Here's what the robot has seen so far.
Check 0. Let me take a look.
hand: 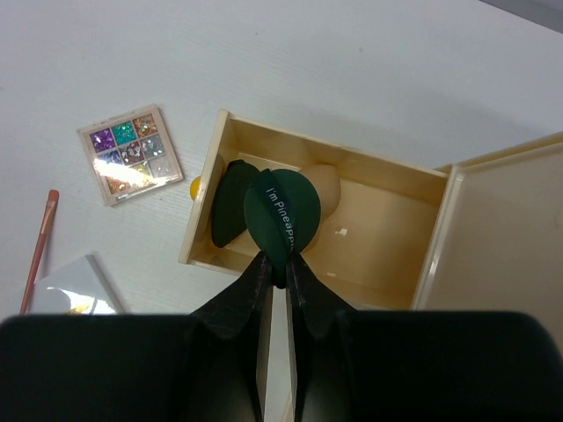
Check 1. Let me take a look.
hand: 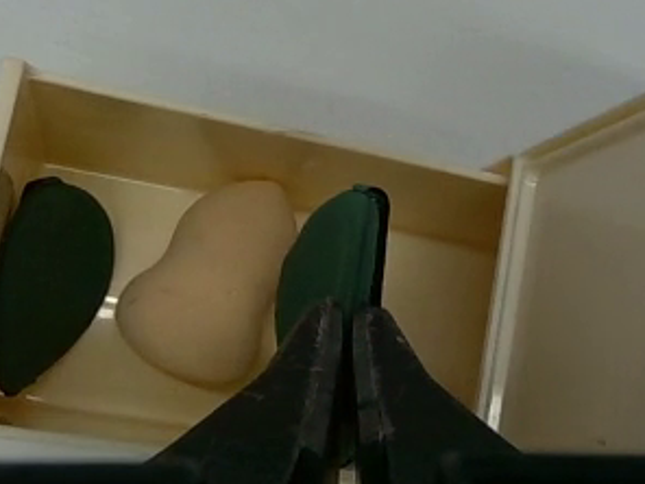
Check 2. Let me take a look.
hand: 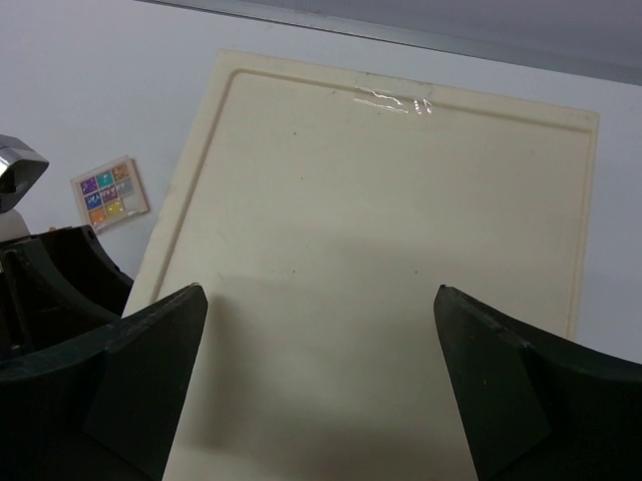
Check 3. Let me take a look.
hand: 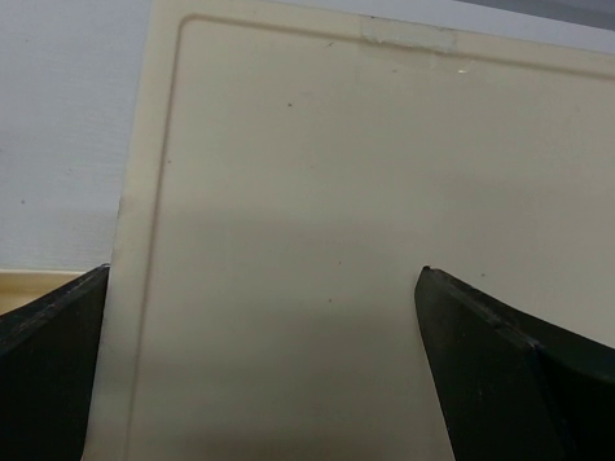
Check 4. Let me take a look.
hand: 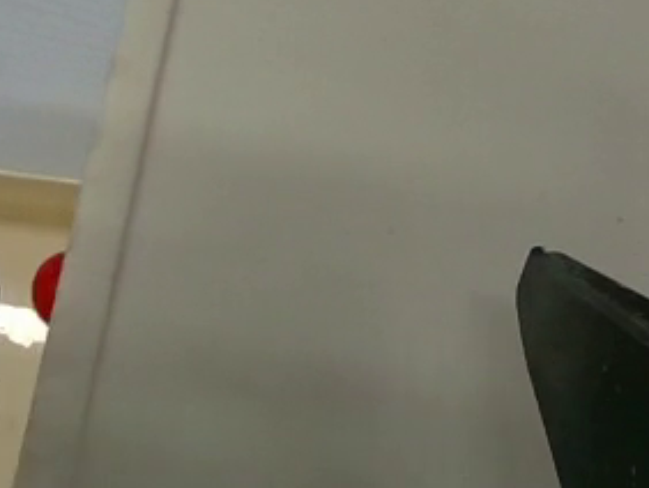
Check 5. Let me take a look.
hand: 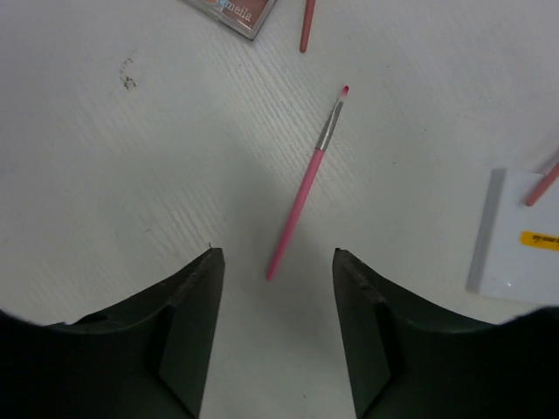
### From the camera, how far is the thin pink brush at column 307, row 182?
19.7 centimeters

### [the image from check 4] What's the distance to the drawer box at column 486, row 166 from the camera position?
19.1 centimeters

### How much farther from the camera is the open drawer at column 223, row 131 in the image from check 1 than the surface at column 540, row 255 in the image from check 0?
8.7 centimeters

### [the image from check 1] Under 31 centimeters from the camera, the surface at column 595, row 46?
No

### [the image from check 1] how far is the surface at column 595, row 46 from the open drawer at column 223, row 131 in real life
26.4 centimeters

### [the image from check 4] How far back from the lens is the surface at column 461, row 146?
19.1 centimeters

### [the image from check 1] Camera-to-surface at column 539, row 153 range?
19.7 centimeters

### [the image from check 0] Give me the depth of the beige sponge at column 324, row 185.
19.6 centimeters

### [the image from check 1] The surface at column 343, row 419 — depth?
10.3 centimeters

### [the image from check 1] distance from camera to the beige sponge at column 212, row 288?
21.2 centimeters

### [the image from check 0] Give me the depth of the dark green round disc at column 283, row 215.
13.7 centimeters

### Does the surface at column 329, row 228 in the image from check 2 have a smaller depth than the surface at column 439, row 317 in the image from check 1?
Yes

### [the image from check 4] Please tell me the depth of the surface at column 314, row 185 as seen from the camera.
18.4 centimeters

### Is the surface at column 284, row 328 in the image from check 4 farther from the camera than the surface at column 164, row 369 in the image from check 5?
Yes

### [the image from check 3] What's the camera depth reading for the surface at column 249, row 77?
15.7 centimeters

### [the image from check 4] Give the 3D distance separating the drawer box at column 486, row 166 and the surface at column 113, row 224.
7.7 centimeters

